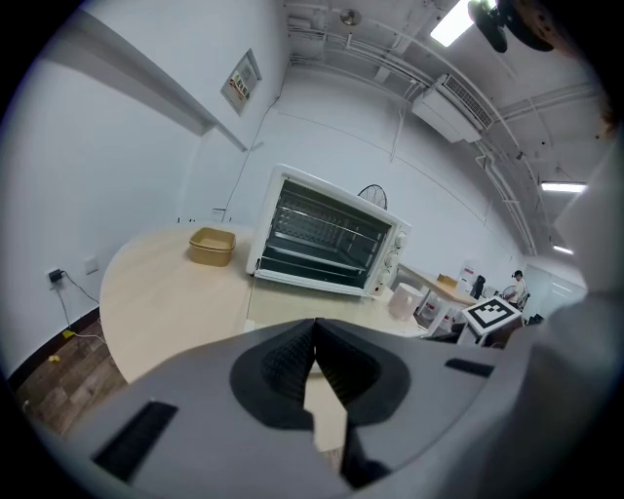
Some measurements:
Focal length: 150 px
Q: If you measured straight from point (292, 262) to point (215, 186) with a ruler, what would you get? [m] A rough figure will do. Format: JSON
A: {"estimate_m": 1.5}
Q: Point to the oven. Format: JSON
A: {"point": [331, 240]}
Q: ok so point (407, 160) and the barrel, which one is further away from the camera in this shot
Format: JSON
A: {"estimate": null}
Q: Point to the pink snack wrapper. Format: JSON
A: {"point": null}
